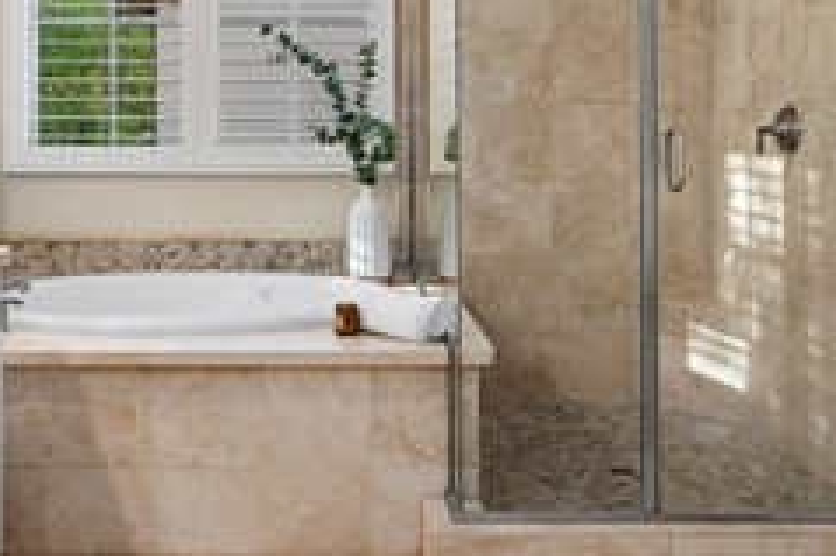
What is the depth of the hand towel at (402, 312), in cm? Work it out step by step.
Opposite edges: (333, 308), (456, 319)
Physical size ≈ 37.9 cm
Apparent size = √((456 - 333)² + (319 - 308)²) = 123 px
Focal length ≈ 1060 px
Depth = focal length × physical size / apparent size = 1060 × 37.9 / 123 = 326.6 cm
